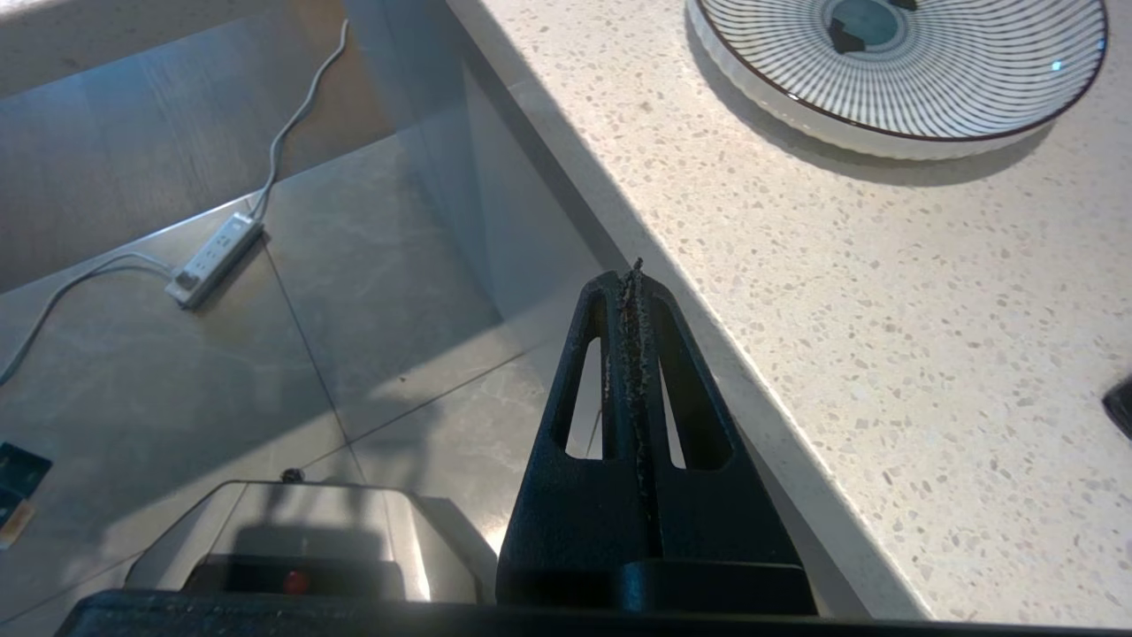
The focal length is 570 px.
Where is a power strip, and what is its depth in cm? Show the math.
Position in the image: (210, 264)
Edge pixels: (176, 300), (249, 216)
Size in pixels = √((249 − 176)² + (300 − 216)²) = 111 px
Physical size ≈ 20.0 cm
Distance from the camera = focal length × physical size / size in pixels = 570 × 20.0 / 111 = 102.7 cm
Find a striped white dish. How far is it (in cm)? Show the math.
Position in the image: (909, 78)
Edge pixels: (731, 79), (1093, 79)
Size in pixels = 1093 − 731 = 362 px
Physical size ≈ 13.9 cm
Distance from the camera = focal length × physical size / size in pixels = 570 × 13.9 / 362 = 21.9 cm
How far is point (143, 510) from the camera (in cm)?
91.2
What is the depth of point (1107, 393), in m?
0.208
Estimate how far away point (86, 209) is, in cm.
112.2
